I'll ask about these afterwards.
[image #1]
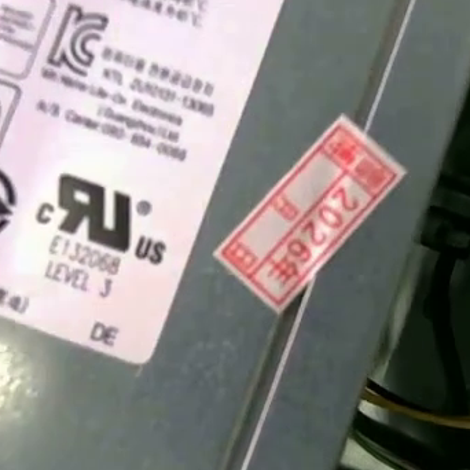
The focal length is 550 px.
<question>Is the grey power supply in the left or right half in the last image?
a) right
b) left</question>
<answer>b) left</answer>
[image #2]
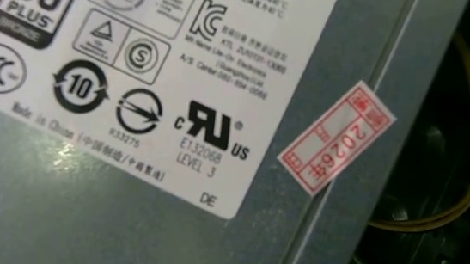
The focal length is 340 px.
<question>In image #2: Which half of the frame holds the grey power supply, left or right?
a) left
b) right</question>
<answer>b) right</answer>
